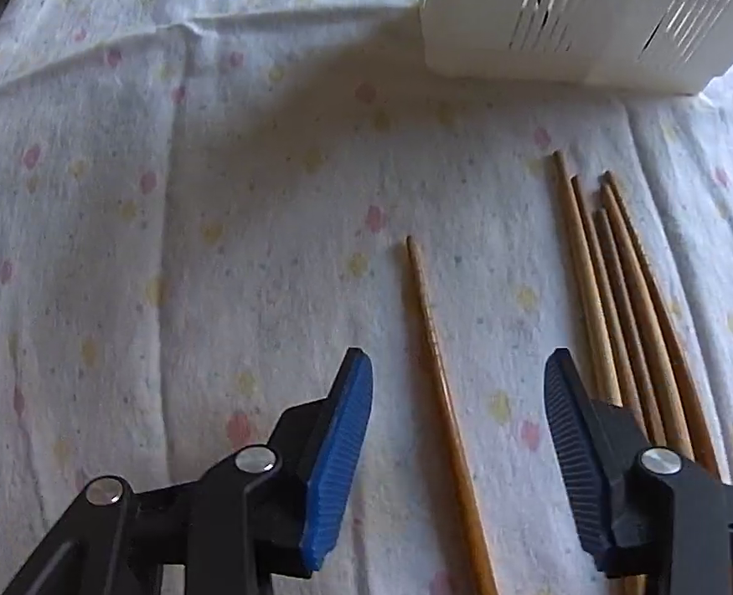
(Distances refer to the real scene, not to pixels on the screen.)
distance from the spot at (82, 347) to the spot at (50, 429): 0.031 meters
the spot at (50, 429) depth estimate: 0.147 meters
closer one (the spot at (82, 347), the spot at (414, 110)): the spot at (82, 347)
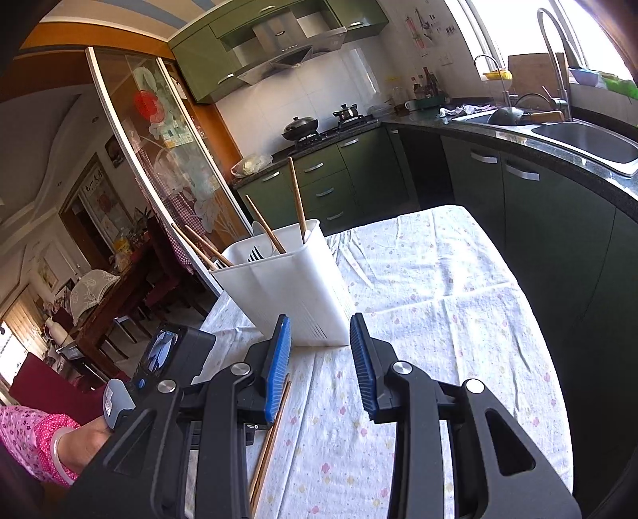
distance from the spot at (135, 167) to the spot at (404, 137): 1.498 meters
the spot at (405, 156) depth estimate: 1.476 meters
closer one (the spot at (147, 218), the spot at (135, 167)): the spot at (135, 167)
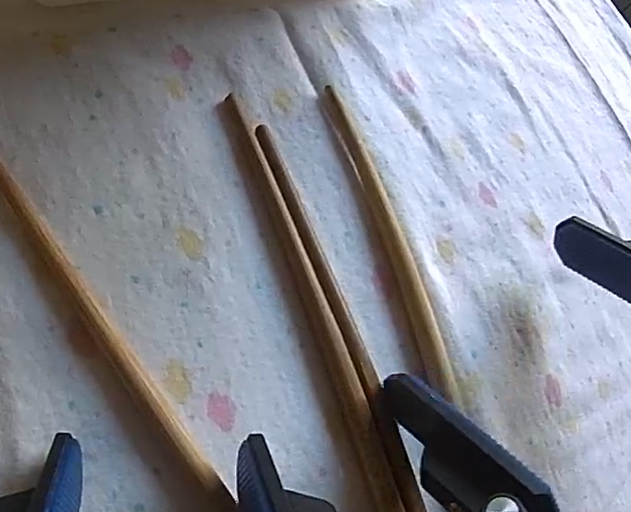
distance from the spot at (306, 463) to the spot at (154, 362): 0.046 meters
the spot at (64, 466) depth estimate: 0.099 meters
closer one (the spot at (98, 3), the spot at (578, 354)): the spot at (98, 3)
